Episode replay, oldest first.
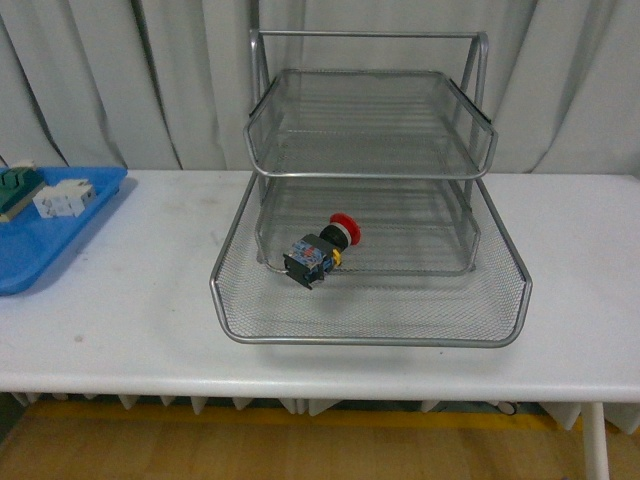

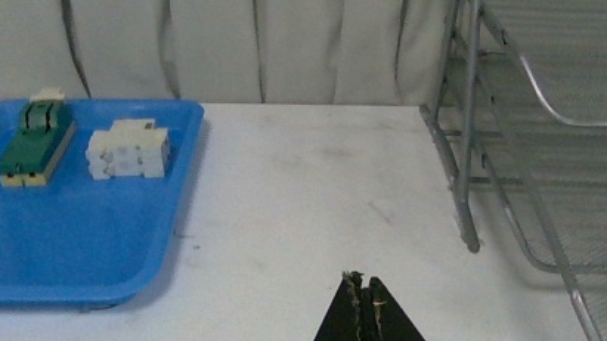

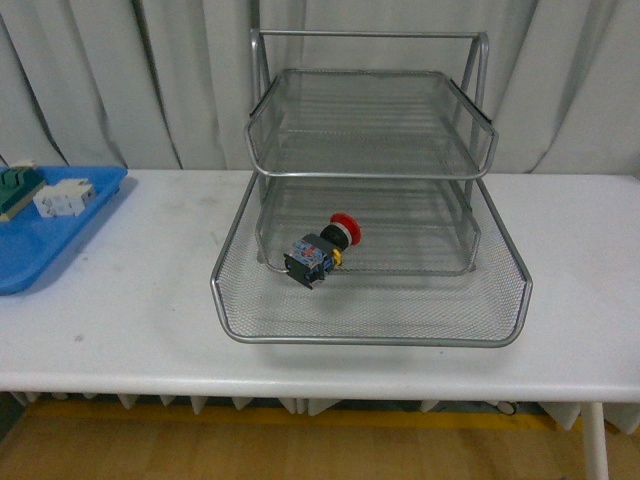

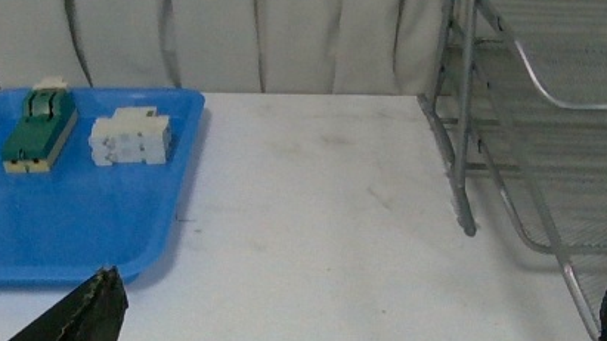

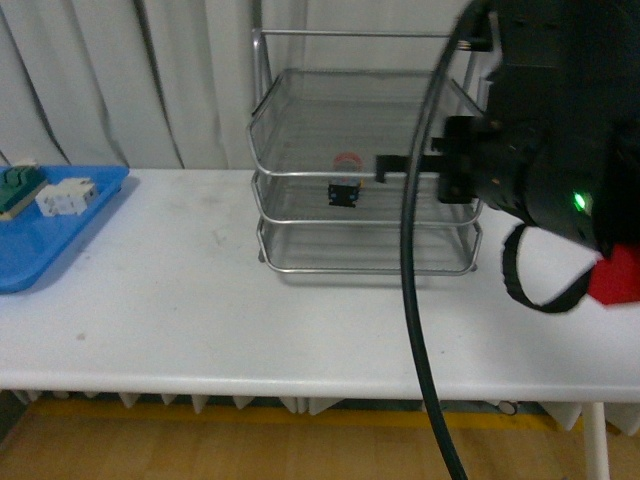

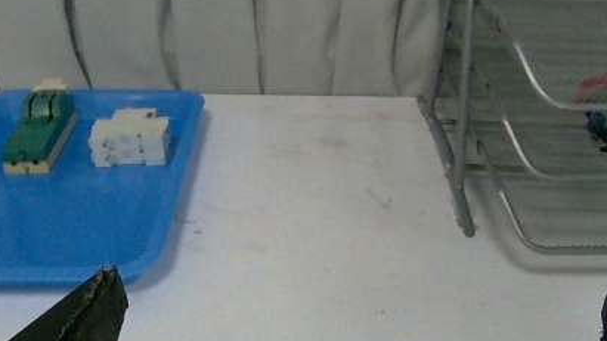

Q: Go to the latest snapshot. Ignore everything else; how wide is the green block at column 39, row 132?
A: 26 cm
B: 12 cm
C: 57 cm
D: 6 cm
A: D
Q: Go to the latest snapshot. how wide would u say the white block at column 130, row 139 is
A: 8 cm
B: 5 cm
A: A
